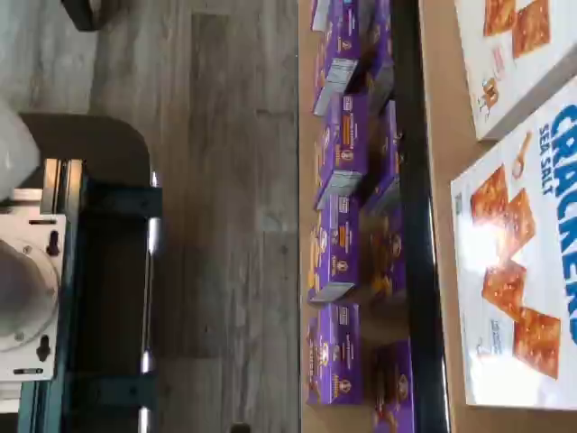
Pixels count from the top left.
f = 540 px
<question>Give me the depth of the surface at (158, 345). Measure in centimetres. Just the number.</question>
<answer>102.0</answer>
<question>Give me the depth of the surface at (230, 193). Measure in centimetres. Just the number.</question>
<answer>110.4</answer>
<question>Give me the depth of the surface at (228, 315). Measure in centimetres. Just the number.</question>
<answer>104.3</answer>
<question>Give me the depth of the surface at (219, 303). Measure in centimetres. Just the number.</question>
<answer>104.7</answer>
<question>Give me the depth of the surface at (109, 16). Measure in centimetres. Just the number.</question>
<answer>121.1</answer>
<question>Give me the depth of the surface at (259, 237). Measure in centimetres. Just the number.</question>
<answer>108.3</answer>
